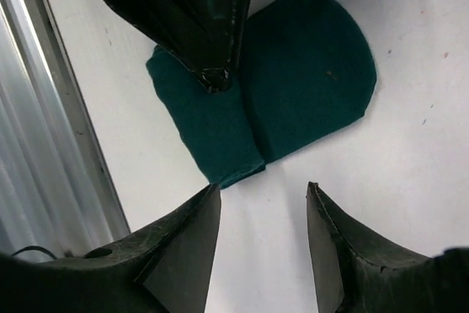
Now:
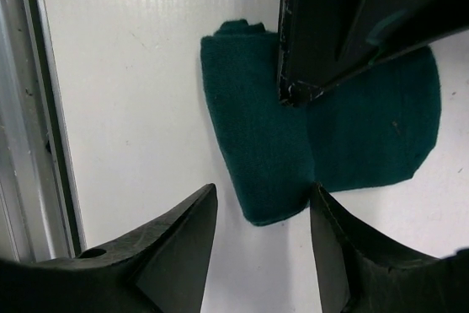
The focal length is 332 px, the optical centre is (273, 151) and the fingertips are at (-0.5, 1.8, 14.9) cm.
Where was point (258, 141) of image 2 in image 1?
[209, 129]
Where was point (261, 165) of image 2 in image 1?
[216, 147]
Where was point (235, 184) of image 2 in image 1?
[202, 170]
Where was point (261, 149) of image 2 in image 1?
[213, 135]
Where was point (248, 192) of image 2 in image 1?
[214, 172]
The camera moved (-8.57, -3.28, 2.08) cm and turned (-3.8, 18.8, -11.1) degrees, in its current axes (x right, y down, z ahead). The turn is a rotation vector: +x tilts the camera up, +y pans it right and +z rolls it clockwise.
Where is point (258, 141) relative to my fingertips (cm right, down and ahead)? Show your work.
In image 1: (209, 129)
Lens distortion: small
Corrected for the turn = (209, 129) rotated by (3.8, -18.8, 11.1) degrees = (92, 77)
Disparity in x = 92 - 258 = -166 px
Pixels from centre = 92 - 273 = -181 px
Depth = (focal length · move right - pixels from centre · move ahead) / disparity = (332 · (-8.57) - (-181) · 2.08) / (-166) = (-2845.24 - (-376.48)) / (-166) = -2468.76 / (-166) = 14.9 cm
Right of the camera = (x - centre x) · depth / focal length = (258 - 273) · 14.9 / 332 = -0.7 cm
Down from the camera = (y - centre y) · depth / focal length = (141 - 151) · 14.9 / 332 = -0.4 cm
Offset = (right, down, depth) - fingertips = (-0.7, -0.4, 14.9) - (-0.5, 1.8, 14.9) = (-0.2, -2.2, 0.0) cm
If I closed now, would that point be between the fingertips? no
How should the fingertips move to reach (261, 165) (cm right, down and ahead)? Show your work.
In image 1: (216, 147)
Lens distortion: small
Corrected for the turn = (216, 147) rotated by (3.8, -18.8, 11.1) degrees = (97, 99)
Disparity in x = 97 - 261 = -164 px
Pixels from centre = 97 - 273 = -176 px
Depth = (focal length · move right - pixels from centre · move ahead) / disparity = (332 · (-8.57) - (-176) · 2.08) / (-164) = (-2845.24 - (-366.08)) / (-164) = -2479.16 / (-164) = 15.1 cm
Right of the camera = (x - centre x) · depth / focal length = (261 - 273) · 15.1 / 332 = -0.5 cm
Down from the camera = (y - centre y) · depth / focal length = (165 - 151) · 15.1 / 332 = 0.6 cm
Offset = (right, down, depth) - fingertips = (-0.5, 0.6, 15.1) - (-0.5, 1.8, 14.9) = (0.0, -1.2, 0.2) cm
If I closed now, would that point be between the fingertips? maybe
